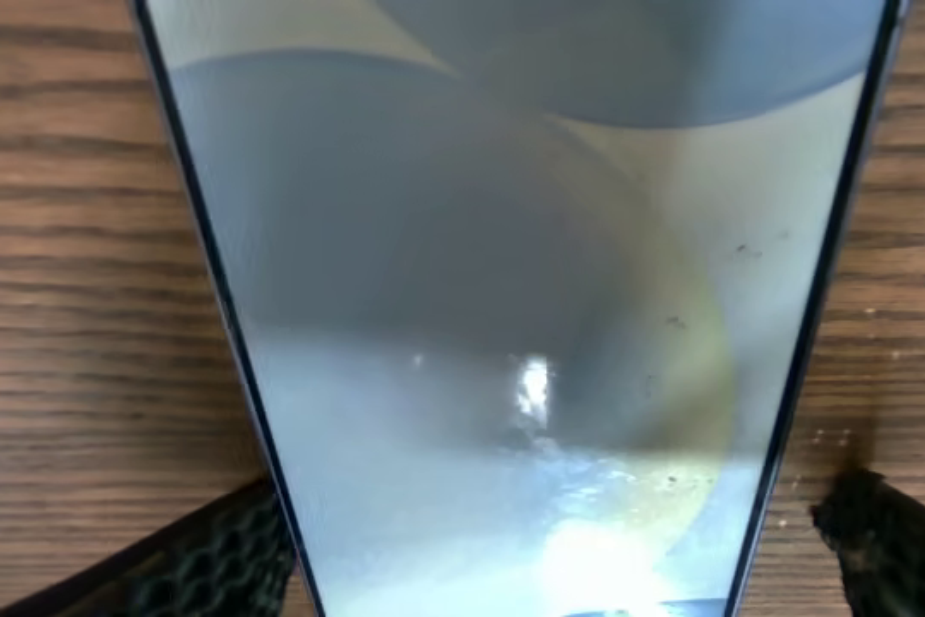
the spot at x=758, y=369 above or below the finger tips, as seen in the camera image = above
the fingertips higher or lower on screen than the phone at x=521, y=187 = lower
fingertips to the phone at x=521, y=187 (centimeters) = 5.6
